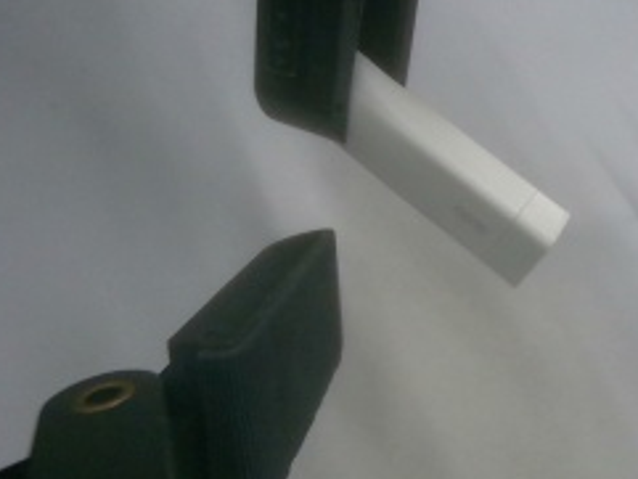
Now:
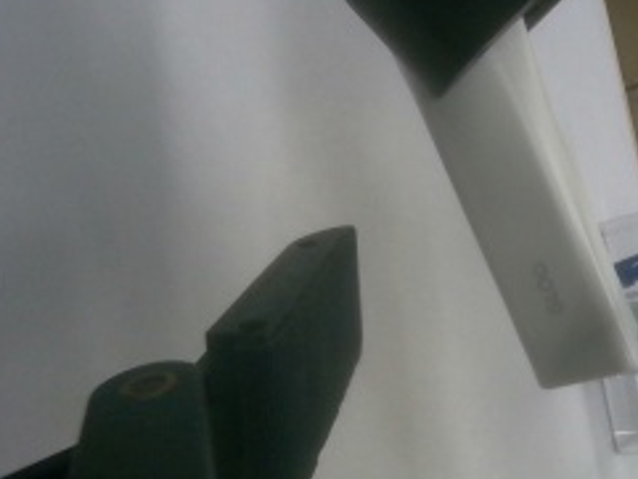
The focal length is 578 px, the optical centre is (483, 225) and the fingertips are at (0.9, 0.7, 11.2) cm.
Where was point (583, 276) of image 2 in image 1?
[492, 206]
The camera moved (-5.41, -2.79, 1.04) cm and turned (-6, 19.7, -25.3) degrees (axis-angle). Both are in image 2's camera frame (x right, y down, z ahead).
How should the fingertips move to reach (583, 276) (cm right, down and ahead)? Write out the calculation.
In image 1: (492, 206)
Lens distortion: small
Corrected for the turn = (492, 206) rotated by (6, -19.7, 25.3) degrees = (314, 104)
Disparity in x = 314 - 583 = -269 px
Pixels from centre = 314 - 483 = -169 px
Depth = (focal length * move right - pixels from centre * move ahead) / disparity = (578 * (-5.41) - (-169) * 1.04) / (-269) = (-3126.98 - (-175.76)) / (-269) = -2951.22 / (-269) = 11.0 cm
Right of the camera = (x - centre x) * depth / focal length = (583 - 483) * 11.0 / 578 = 1.9 cm
Down from the camera = (y - centre y) * depth / focal length = (276 - 225) * 11.0 / 578 = 1.0 cm
From the fingertips = (right, down, depth) - fingertips = (1.9, 1.0, 11.0) - (0.9, 0.7, 11.2) = (1.0, 0.3, -0.2) cm
Would the fingertips close on that exact spot? yes
